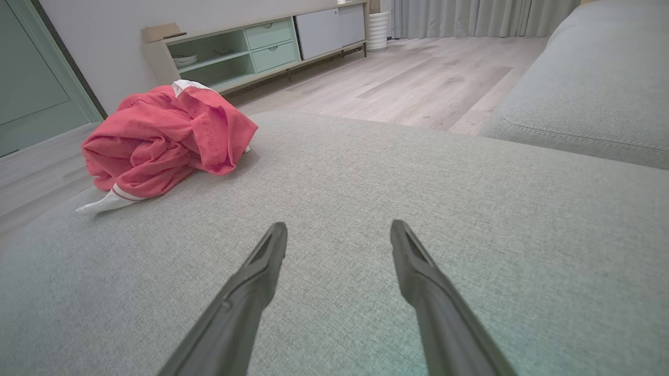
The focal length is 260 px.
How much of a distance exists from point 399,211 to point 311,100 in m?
1.757

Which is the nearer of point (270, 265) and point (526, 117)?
point (270, 265)

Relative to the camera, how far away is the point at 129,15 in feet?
4.874

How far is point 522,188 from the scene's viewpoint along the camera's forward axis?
0.196 metres

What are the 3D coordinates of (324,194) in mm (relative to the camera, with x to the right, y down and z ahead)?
(-9, -13, 227)

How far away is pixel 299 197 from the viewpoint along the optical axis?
23.0 centimetres

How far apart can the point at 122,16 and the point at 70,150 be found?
1.038 m

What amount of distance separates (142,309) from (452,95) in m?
1.671

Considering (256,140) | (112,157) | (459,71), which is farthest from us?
(459,71)

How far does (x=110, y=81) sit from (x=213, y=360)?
2.196 meters

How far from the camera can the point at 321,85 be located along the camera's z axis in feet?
6.715

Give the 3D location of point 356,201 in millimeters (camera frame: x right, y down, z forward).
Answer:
(18, -6, 211)

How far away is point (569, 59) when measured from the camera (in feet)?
1.758

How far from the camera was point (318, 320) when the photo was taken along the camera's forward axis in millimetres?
139

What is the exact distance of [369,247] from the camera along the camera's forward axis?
171 millimetres

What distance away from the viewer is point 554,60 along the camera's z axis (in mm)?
560

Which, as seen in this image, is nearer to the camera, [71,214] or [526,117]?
[71,214]

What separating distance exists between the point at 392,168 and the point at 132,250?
0.244 meters

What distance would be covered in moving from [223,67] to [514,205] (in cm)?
210.9

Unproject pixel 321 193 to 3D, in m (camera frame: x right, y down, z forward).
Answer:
(-0.012, -0.014, 0.228)

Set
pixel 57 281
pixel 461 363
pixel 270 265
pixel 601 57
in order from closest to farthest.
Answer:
pixel 461 363 < pixel 270 265 < pixel 57 281 < pixel 601 57

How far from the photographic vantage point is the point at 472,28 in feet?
9.257

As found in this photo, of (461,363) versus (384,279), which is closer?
(461,363)
